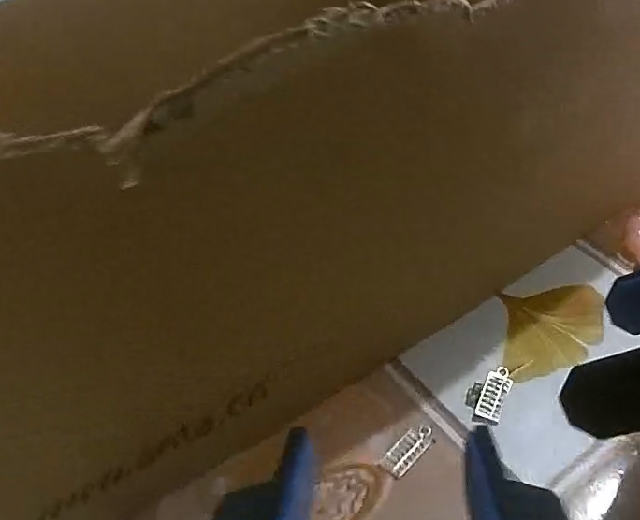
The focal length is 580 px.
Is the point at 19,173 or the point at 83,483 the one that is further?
the point at 83,483

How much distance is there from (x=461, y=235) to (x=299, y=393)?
6.6cm

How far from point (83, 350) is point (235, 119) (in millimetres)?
56

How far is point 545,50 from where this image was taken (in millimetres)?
140

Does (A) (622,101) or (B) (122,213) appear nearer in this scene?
(B) (122,213)

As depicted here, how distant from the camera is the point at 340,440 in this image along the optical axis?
6.32 inches

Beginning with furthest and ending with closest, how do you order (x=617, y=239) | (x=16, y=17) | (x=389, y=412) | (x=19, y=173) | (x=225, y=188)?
(x=16, y=17)
(x=617, y=239)
(x=389, y=412)
(x=225, y=188)
(x=19, y=173)

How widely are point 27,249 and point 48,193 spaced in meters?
0.011

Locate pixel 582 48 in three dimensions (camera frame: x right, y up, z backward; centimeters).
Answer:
(7.5, 6.4, -14.8)

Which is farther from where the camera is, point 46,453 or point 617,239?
point 617,239

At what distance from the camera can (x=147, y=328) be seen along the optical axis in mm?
118

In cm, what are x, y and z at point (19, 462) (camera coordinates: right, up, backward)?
(-7.2, -4.5, -11.6)

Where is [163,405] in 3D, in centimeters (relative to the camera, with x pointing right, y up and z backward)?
(-3.9, -3.4, -13.3)

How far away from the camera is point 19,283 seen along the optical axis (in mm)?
95

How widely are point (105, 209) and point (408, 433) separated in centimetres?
10.6

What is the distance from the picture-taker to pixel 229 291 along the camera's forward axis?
0.413ft

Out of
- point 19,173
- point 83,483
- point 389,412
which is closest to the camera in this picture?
point 19,173

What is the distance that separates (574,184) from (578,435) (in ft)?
0.288

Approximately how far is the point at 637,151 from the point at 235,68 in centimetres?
17.7

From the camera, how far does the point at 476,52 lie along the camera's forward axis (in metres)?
0.126

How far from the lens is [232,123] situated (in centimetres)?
10.3

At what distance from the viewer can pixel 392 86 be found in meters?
0.119

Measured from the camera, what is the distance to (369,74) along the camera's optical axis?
11.4cm
